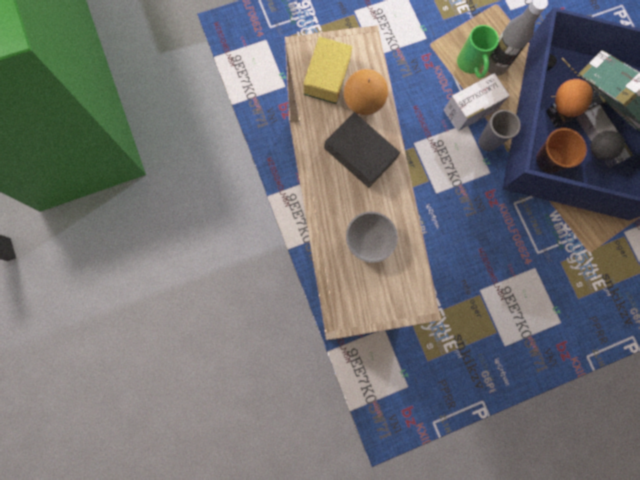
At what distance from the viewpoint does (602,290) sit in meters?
1.137

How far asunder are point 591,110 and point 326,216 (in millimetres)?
769

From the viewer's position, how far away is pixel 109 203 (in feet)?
6.447

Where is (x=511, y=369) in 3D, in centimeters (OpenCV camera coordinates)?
(41.2, 27.9, 109.5)

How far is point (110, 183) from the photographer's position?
1.939 meters

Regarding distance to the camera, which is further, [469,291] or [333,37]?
[469,291]

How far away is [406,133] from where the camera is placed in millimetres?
1194

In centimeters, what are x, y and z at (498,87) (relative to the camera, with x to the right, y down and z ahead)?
(40.2, -34.4, 114.7)

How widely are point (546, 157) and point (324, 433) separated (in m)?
1.225

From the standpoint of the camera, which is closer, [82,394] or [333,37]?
[333,37]

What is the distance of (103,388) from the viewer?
183.0cm

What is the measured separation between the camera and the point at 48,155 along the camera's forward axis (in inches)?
62.35

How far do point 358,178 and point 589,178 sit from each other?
2.220 ft

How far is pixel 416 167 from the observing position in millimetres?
1178

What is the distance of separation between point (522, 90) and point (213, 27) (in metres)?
0.755

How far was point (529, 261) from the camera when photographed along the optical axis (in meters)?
1.144

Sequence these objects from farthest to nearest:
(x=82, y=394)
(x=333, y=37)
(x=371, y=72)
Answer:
(x=82, y=394), (x=333, y=37), (x=371, y=72)

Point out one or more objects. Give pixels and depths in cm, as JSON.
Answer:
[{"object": "ball", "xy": [607, 145], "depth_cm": 110.7}, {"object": "box", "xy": [476, 102], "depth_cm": 113.7}]
